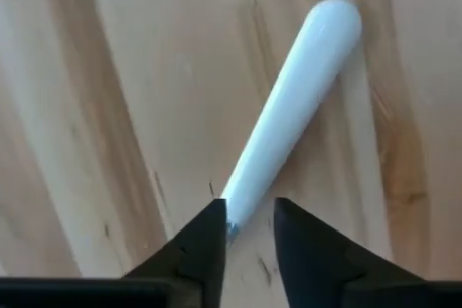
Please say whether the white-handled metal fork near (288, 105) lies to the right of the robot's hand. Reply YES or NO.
YES
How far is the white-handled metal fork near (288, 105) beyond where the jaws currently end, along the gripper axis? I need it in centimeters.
1.3 cm
